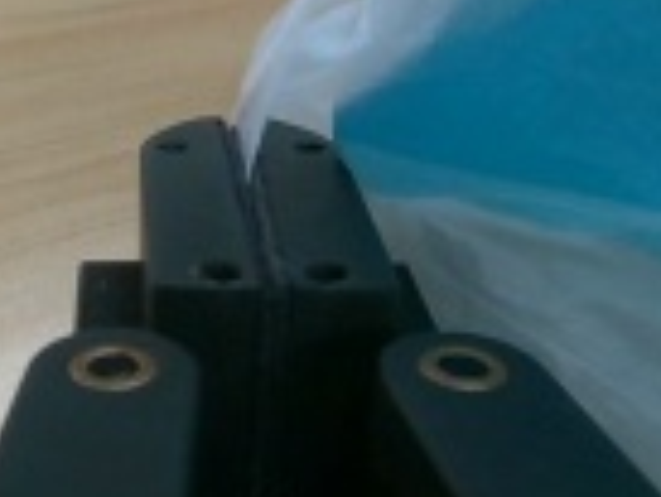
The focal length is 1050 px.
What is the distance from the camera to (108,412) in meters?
0.071

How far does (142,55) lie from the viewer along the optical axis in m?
0.311

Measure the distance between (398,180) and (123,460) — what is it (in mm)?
76

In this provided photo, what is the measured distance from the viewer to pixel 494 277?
128 mm

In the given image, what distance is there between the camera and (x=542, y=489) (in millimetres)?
68

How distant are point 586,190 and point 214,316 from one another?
0.191ft

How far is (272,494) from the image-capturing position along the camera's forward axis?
0.093m

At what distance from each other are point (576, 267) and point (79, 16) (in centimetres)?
21.9

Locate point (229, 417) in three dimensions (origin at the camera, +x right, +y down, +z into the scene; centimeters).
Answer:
(-0.9, 1.4, 8.9)

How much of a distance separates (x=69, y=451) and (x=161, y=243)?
2.9cm

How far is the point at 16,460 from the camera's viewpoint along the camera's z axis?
0.214 ft

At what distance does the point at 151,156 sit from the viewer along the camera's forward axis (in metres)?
0.116

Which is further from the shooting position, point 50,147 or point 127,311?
point 50,147

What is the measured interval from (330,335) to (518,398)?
18 millimetres

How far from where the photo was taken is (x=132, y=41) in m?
0.312

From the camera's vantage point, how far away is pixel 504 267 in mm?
128

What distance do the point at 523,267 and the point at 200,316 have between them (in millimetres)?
53

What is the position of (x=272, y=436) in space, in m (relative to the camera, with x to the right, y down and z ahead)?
(-0.005, 0.016, 0.091)

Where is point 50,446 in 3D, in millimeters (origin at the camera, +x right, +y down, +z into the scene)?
(-18, 13, 67)
